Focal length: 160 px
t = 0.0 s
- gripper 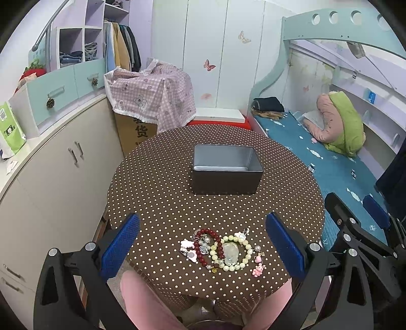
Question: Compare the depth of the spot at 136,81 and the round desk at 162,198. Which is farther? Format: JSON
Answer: {"value": "spot at 136,81"}

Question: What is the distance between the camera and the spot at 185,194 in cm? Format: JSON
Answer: {"value_cm": 33.3}

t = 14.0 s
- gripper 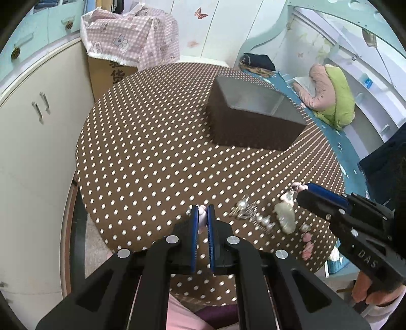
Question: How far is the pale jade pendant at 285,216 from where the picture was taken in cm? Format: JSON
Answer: {"value_cm": 17.5}

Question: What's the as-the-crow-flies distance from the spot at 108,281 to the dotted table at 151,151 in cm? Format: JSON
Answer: {"value_cm": 16.6}

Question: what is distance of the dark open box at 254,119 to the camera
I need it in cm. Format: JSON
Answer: {"value_cm": 18.5}

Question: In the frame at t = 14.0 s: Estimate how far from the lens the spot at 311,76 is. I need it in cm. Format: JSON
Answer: {"value_cm": 112.0}

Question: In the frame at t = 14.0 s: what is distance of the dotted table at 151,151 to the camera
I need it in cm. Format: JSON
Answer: {"value_cm": 19.4}

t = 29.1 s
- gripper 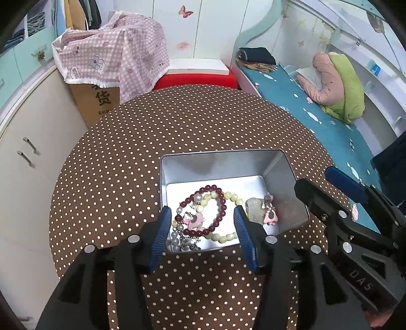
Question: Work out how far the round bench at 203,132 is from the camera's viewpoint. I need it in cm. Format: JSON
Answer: {"value_cm": 26.5}

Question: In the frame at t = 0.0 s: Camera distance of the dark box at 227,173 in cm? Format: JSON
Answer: {"value_cm": 29.6}

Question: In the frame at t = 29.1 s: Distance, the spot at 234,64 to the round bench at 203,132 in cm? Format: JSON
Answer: {"value_cm": 139.9}

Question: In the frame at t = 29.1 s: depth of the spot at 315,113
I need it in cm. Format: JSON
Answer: {"value_cm": 90.8}

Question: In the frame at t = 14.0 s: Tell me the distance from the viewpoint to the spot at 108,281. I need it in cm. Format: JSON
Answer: {"value_cm": 4.7}

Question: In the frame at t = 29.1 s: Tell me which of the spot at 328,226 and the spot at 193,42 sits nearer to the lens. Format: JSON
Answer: {"value": "spot at 328,226"}

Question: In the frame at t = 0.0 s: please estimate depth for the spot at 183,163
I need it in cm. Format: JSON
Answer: {"value_cm": 41.3}

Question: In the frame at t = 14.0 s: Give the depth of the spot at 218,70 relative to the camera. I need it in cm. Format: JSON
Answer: {"value_cm": 39.3}

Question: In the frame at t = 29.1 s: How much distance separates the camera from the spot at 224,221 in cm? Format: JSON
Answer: {"value_cm": 18.7}

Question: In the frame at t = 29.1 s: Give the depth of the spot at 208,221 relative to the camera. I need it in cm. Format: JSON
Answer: {"value_cm": 18.4}

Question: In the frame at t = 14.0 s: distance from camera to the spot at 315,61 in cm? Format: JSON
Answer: {"value_cm": 122.4}

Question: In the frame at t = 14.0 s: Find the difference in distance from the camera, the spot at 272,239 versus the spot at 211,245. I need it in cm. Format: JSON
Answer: {"value_cm": 8.6}

